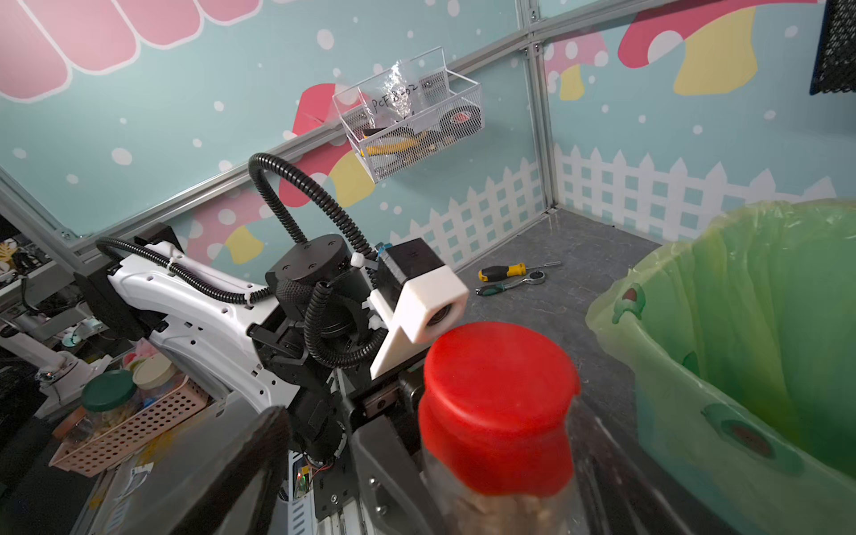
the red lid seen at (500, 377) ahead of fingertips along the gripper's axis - 0.024 metres
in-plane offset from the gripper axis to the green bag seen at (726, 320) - right 0.298 metres, then down 0.093 metres
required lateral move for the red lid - right
